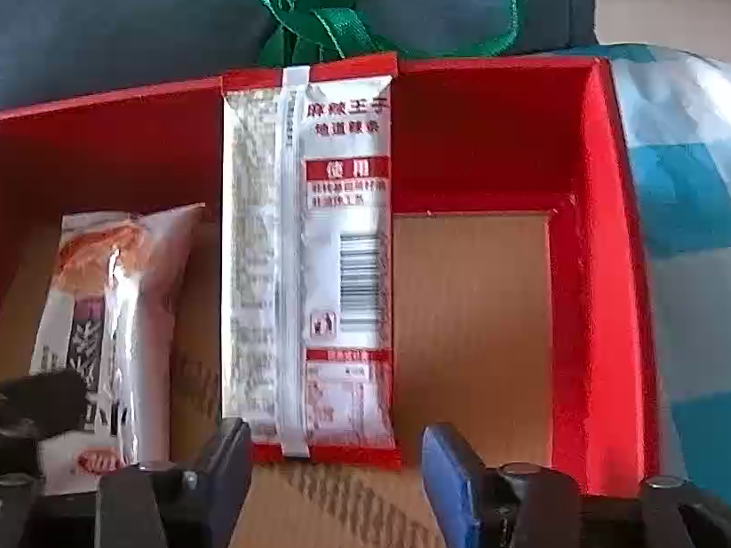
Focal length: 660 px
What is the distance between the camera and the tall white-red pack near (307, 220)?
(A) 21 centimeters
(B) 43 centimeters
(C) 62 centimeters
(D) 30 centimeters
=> (A)
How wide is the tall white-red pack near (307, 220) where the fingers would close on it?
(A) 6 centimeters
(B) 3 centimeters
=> (A)
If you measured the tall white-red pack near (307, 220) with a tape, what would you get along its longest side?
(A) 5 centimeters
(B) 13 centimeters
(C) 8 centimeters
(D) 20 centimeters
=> (B)
